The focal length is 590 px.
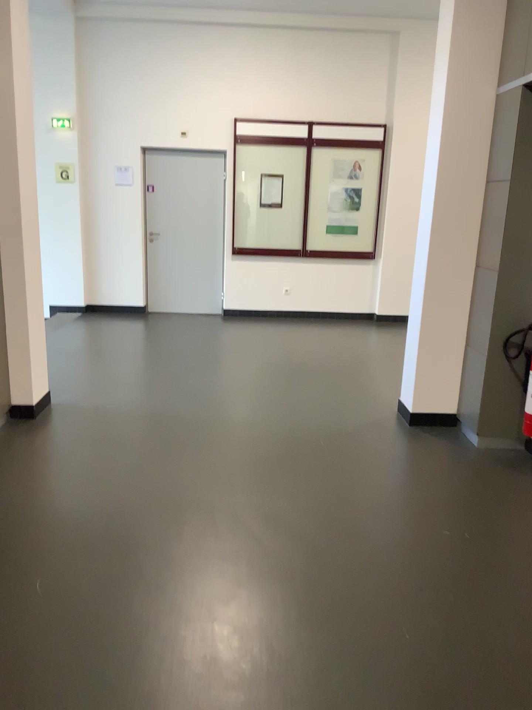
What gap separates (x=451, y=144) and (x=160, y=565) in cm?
287

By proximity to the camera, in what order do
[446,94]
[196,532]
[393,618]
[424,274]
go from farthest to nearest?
[424,274], [446,94], [196,532], [393,618]

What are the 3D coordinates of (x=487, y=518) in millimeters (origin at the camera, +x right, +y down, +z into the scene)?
(1057, 794, 2832)

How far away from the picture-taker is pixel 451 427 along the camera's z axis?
396 cm

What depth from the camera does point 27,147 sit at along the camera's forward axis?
357cm

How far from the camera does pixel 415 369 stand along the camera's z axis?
3.97 metres

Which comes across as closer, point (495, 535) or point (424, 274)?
point (495, 535)

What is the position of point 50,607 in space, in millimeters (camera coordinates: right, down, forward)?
(-770, 901, 2094)

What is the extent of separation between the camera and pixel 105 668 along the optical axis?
1829 millimetres

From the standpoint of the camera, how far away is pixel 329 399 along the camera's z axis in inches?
175

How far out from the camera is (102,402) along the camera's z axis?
13.8 feet

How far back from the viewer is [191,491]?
2977 mm

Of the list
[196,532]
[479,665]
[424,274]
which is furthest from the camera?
[424,274]

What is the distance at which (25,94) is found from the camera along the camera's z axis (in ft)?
11.5

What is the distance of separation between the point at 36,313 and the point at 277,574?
2385 millimetres

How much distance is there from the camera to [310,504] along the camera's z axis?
2.89 m

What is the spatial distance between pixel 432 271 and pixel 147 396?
220 centimetres

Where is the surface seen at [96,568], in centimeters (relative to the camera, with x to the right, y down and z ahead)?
(-67, 85, 232)

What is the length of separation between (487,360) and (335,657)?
2.19 metres

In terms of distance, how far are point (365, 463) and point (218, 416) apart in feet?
3.67

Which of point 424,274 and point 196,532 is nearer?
point 196,532

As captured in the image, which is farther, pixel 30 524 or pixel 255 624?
pixel 30 524

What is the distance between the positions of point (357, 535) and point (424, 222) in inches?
81.2
